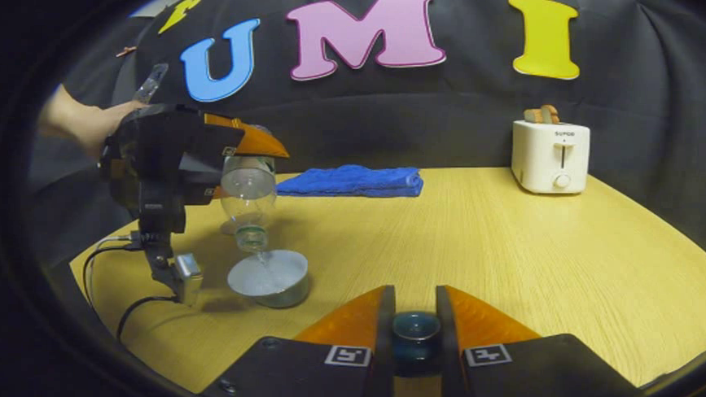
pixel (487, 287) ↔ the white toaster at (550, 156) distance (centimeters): 34
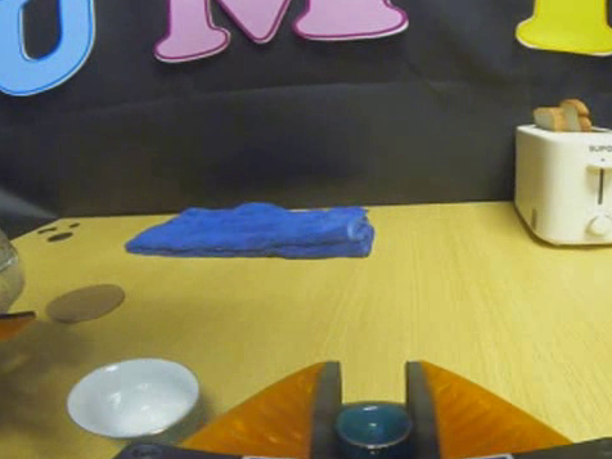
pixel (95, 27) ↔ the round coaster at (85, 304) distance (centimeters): 52
